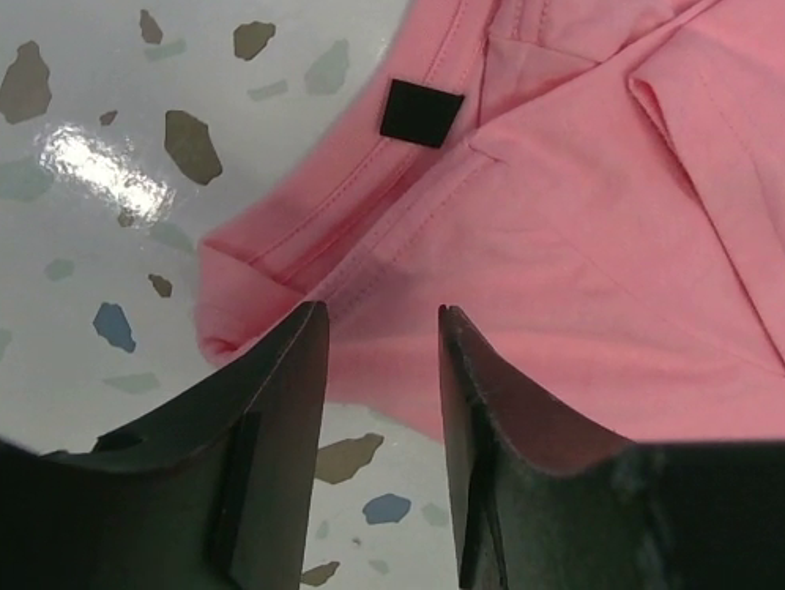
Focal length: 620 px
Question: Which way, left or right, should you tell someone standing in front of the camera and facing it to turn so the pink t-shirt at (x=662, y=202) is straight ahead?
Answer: Left.

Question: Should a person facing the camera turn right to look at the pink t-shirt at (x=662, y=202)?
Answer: No.

